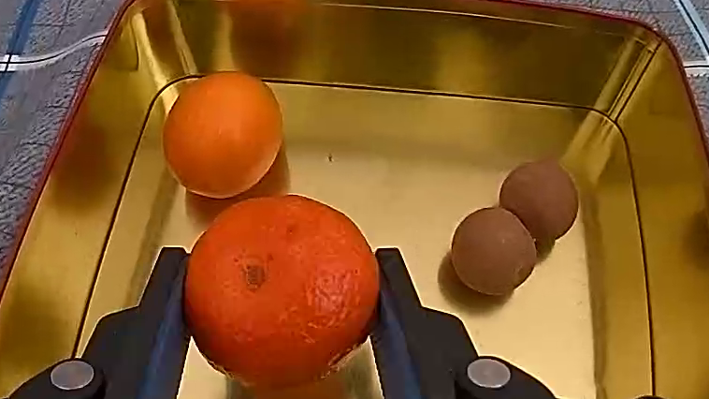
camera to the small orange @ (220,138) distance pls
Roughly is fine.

Roughly 0.16 m from the viewpoint.

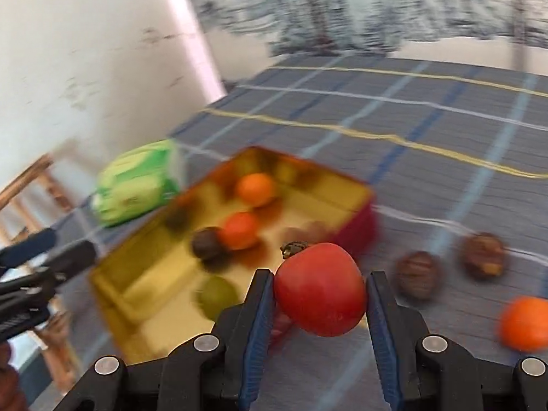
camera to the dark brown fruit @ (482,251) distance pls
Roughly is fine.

Roughly 0.23 m from the viewpoint.

